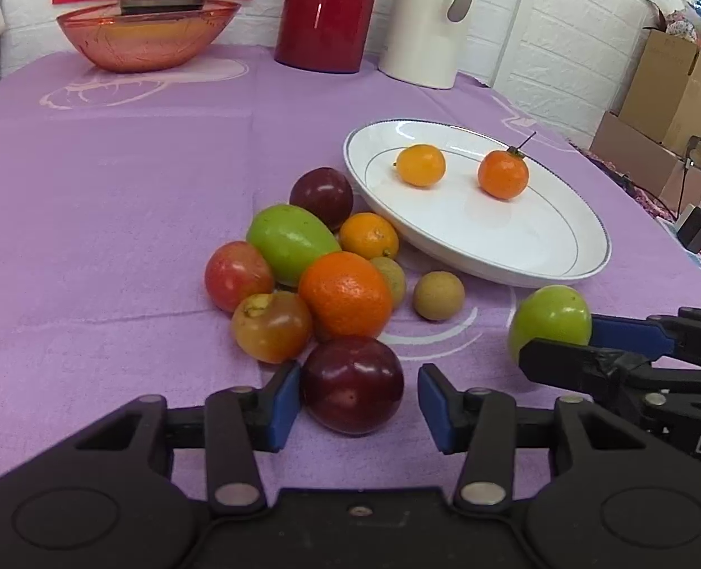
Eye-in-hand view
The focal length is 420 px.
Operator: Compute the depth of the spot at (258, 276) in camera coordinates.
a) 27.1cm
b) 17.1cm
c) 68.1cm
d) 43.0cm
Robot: b) 17.1cm
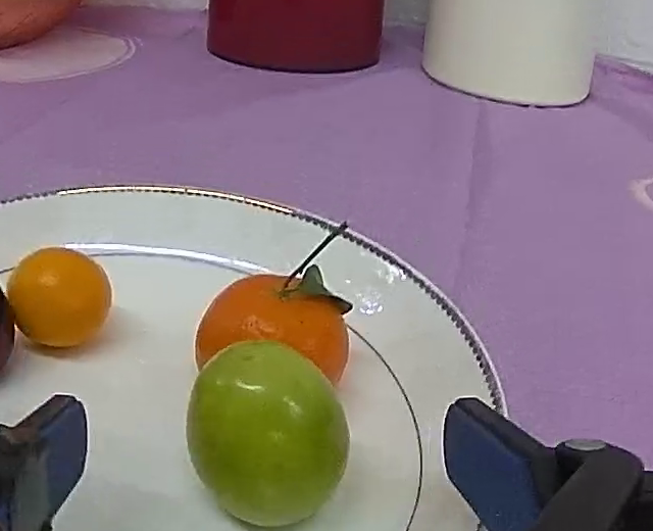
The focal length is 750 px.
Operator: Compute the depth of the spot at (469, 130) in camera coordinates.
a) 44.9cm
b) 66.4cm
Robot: a) 44.9cm
